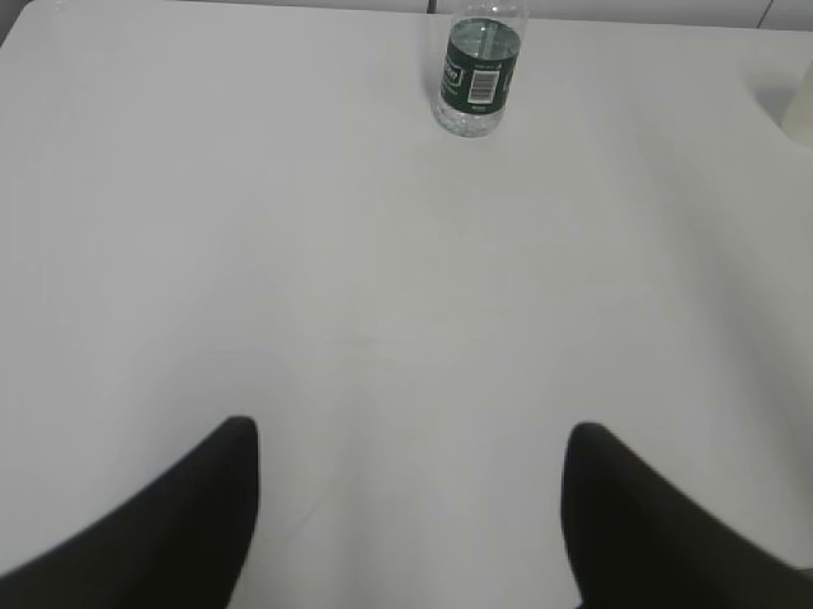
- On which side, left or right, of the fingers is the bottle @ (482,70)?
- right
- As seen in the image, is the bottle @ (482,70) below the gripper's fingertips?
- no
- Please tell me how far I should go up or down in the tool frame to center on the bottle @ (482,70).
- 0.05 metres up
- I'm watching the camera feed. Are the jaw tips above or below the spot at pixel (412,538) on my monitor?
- above
